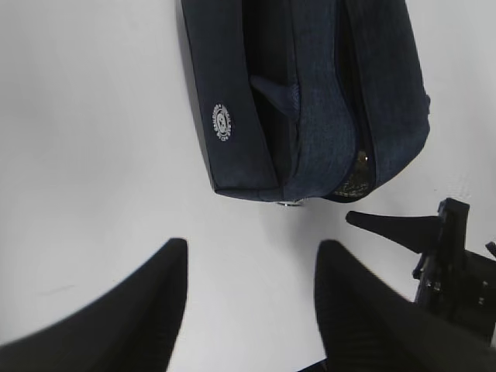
1. Quick one: depth of the round white logo at (221, 118)?
(A) 100.7 cm
(B) 31.8 cm
(C) 68.6 cm
(D) 46.7 cm
(B) 31.8 cm
2. Is the tool tip left of the round white logo at (221, 118)?
(A) Yes
(B) No
(B) No
